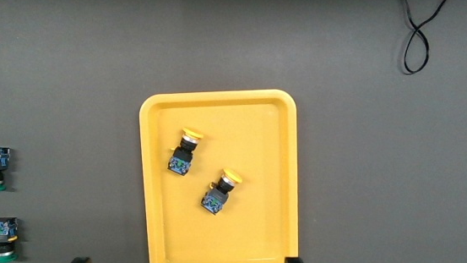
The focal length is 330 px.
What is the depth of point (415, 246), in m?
0.599
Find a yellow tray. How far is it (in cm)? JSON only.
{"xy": [248, 126], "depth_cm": 57.9}
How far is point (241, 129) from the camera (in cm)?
58.0
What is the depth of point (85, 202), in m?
0.608
